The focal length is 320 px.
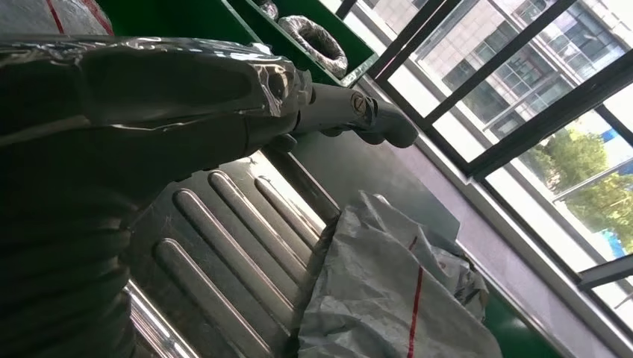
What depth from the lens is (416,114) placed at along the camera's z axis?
3085 mm

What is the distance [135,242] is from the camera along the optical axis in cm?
23.4

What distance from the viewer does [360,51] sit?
2.416 feet
